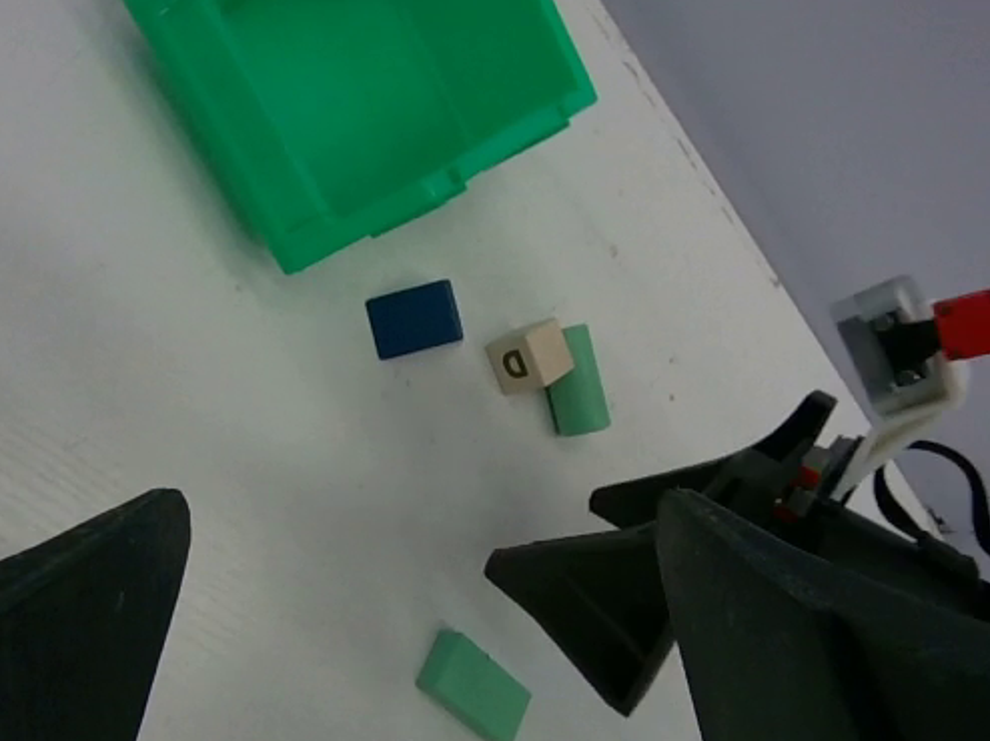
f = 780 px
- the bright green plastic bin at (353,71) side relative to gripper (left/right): left
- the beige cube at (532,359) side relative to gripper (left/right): right
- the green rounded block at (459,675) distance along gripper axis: 2.7 inches
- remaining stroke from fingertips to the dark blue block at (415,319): 7.7 inches
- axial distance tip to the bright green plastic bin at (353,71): 11.6 inches
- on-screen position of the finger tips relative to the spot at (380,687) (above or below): above
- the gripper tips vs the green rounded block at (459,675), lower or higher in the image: higher
